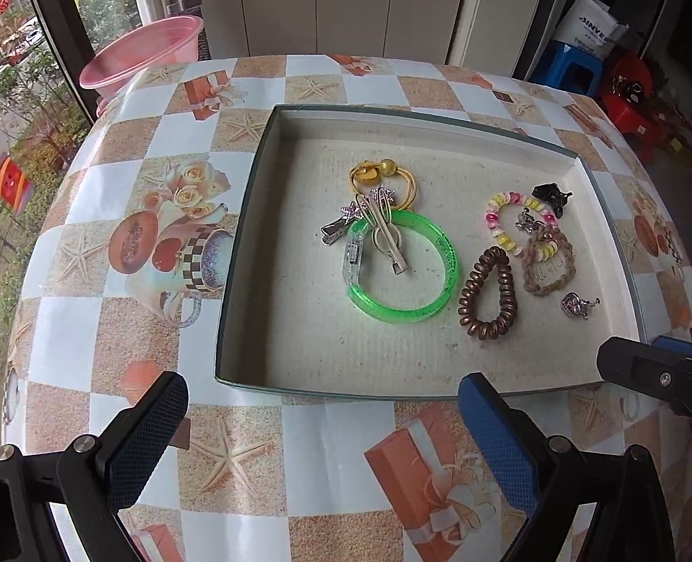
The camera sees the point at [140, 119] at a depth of 258 mm.
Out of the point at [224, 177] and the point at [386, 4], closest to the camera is the point at [224, 177].
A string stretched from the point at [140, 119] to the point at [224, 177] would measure 145 mm.
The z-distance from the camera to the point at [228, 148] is 250 mm.
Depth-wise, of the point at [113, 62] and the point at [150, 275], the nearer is the point at [150, 275].
